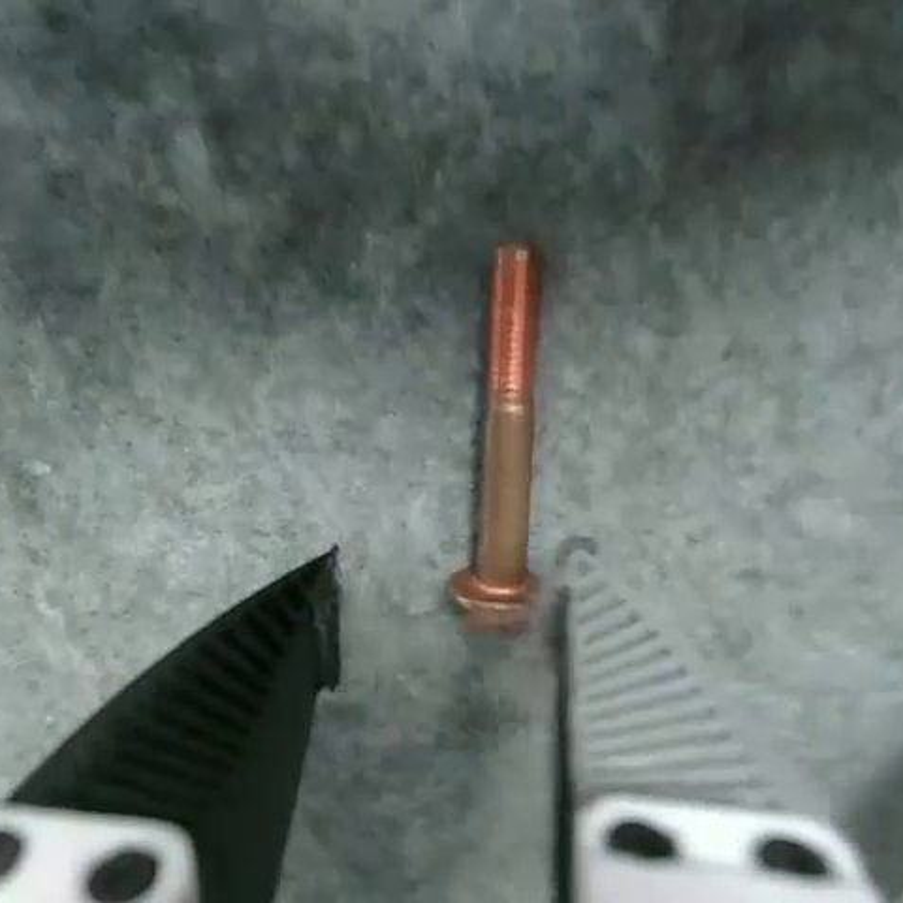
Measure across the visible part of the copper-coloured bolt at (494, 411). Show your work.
Physical size ≈ 7.6 cm
Edge pixels: (493, 629), (496, 256)
Size in the image = √((496 − 493)² + (629 − 256)²) = 373 px
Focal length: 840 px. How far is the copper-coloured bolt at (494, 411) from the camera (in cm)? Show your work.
Depth = focal length × physical size / size in the image = 840 × 7.6 / 373 = 17.1 cm
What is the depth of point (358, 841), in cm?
20.8
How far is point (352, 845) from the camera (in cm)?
20.9
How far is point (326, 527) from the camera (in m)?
0.19
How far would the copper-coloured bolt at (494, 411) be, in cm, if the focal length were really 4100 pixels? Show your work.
Depth = focal length × physical size / size in the image = 4100 × 7.6 / 373 = 83.5 cm
